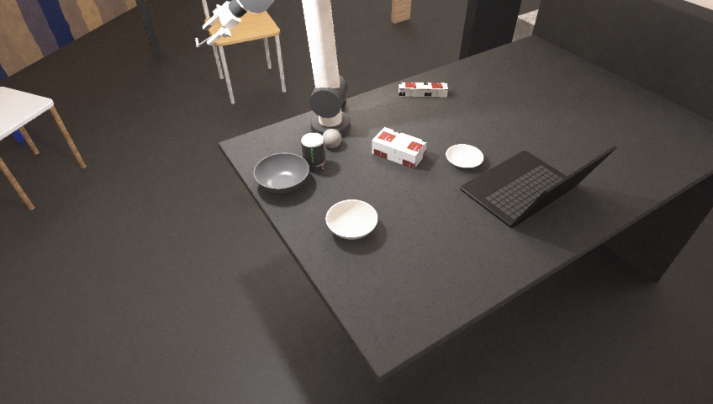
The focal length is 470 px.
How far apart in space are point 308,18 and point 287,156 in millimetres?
430

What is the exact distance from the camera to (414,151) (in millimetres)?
1524

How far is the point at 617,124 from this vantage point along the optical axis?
171.9 cm

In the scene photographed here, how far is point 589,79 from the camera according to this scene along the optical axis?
1.95 meters

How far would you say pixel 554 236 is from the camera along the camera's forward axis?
1.33 metres

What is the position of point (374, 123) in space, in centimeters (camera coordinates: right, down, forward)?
(6.7, -29.2, 173.9)

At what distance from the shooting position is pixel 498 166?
1539mm

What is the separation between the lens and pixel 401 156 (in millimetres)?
1546

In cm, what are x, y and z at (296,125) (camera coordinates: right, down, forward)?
(-22.2, -28.1, 173.1)

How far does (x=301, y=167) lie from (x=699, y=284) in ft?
6.47

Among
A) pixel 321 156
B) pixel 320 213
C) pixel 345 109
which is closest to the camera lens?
pixel 320 213

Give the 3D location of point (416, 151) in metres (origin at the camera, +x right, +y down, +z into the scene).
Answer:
(0.195, -0.163, 1.524)

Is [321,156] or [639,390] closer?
[321,156]

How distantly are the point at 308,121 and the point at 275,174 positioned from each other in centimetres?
31.9

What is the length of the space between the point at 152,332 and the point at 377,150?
1293mm

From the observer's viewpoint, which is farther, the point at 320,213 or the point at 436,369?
the point at 436,369

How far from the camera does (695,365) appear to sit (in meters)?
1.91

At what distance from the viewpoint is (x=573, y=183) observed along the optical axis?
1.38 meters

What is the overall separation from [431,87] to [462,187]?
557 mm

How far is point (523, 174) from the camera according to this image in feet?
4.95

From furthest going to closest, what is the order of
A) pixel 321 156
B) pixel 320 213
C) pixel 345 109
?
pixel 345 109, pixel 321 156, pixel 320 213

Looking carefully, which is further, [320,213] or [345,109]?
[345,109]

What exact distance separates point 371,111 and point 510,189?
62.3 cm
